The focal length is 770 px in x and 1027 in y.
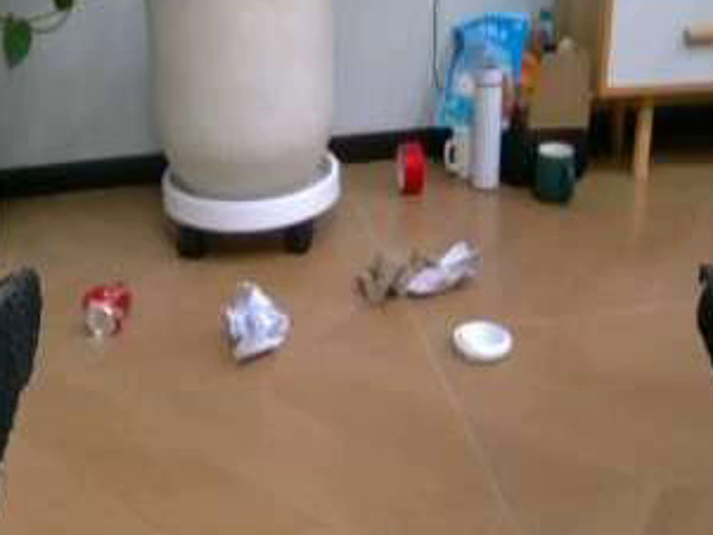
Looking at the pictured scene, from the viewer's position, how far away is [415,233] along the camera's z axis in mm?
1662

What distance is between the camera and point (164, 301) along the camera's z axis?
141.3cm

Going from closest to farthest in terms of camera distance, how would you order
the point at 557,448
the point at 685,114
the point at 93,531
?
the point at 93,531 < the point at 557,448 < the point at 685,114

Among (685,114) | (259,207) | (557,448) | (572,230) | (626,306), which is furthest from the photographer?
(685,114)

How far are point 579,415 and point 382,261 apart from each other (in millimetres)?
449

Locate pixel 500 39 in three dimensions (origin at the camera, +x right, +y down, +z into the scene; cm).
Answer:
(35.2, -41.9, 191.2)

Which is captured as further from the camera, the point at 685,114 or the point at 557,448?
the point at 685,114

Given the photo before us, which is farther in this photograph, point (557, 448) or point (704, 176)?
point (704, 176)

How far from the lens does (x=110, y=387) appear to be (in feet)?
3.873

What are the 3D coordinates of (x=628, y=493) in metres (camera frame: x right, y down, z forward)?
(0.342, 0.214, 0.989)

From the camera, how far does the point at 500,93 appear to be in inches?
71.30

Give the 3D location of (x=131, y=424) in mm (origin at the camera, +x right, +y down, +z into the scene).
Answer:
(-332, 175, 1102)

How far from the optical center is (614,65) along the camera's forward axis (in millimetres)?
1797

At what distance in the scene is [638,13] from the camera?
1.770 meters

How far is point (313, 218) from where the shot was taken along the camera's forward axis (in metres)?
1.623

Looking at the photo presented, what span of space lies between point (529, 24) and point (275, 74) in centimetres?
80.1

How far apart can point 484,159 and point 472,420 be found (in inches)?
32.58

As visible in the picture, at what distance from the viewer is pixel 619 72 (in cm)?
180.0

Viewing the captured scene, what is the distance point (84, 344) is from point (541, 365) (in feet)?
2.514

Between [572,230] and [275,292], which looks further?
[572,230]

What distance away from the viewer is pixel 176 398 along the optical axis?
45.52 inches

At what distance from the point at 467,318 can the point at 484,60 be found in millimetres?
740

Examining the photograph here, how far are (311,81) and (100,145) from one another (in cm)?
70.8
